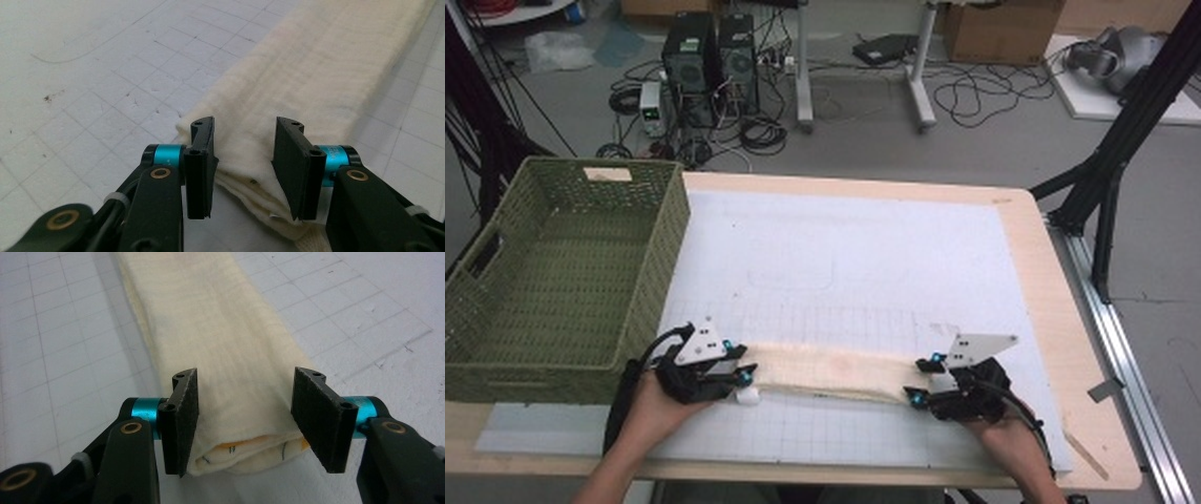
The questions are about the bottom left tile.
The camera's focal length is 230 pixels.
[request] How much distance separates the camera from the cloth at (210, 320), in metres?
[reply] 0.141 m
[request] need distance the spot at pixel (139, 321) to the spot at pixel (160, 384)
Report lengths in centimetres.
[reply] 5.3 cm
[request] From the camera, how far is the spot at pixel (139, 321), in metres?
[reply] 0.147 m
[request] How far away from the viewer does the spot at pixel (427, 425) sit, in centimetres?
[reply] 11.1 cm
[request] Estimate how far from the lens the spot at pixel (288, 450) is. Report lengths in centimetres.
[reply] 10.6 cm
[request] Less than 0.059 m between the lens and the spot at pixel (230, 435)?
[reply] no
